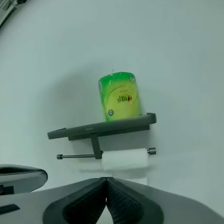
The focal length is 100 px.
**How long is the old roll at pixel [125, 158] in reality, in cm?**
10.8 cm

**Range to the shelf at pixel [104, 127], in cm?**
21.1 cm

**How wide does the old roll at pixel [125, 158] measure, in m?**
0.046 m

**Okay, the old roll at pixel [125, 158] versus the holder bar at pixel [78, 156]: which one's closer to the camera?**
The old roll

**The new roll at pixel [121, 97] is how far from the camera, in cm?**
20.1 cm

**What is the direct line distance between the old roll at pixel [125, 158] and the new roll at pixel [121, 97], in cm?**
13.6 cm

